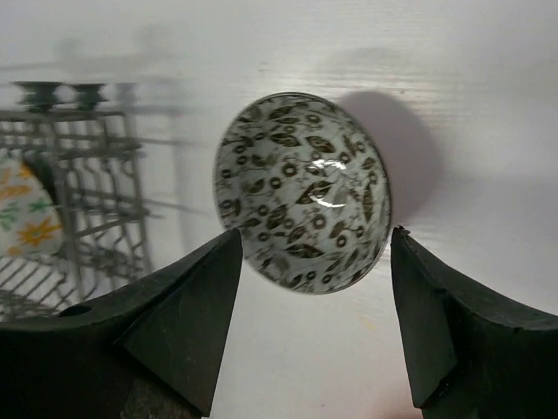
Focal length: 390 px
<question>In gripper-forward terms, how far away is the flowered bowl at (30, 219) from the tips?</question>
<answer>Approx. 0.148 m.</answer>
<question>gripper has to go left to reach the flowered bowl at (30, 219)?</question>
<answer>Yes.</answer>
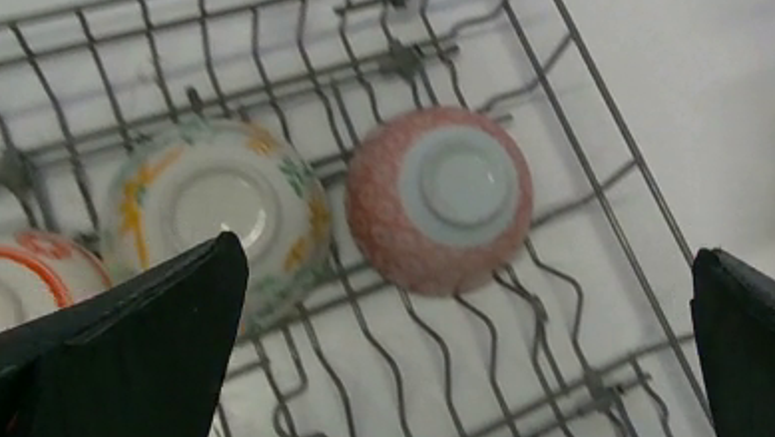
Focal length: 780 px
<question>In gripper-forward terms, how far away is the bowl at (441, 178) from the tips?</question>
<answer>Approx. 0.186 m.</answer>
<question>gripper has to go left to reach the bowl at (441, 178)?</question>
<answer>Yes.</answer>
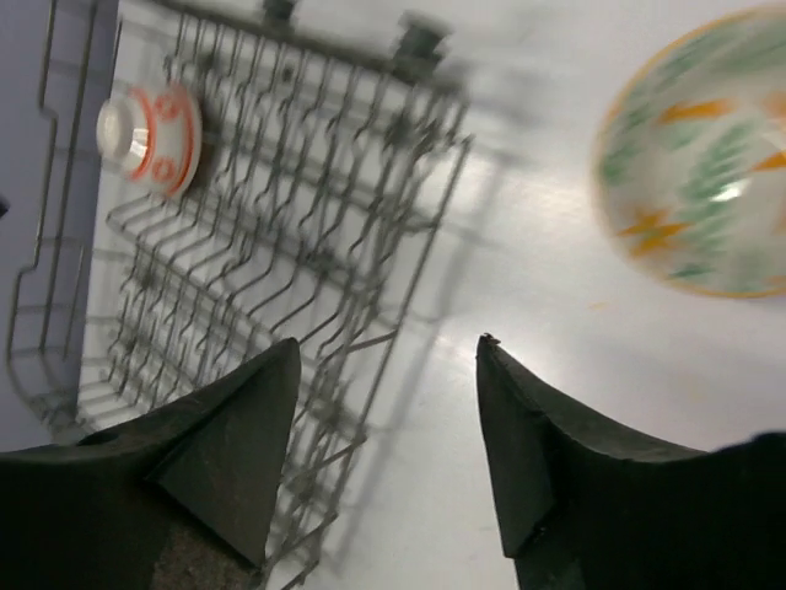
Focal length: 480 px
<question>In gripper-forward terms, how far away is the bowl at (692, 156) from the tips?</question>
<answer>Approx. 0.133 m.</answer>
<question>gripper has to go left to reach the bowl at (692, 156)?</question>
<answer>No.</answer>
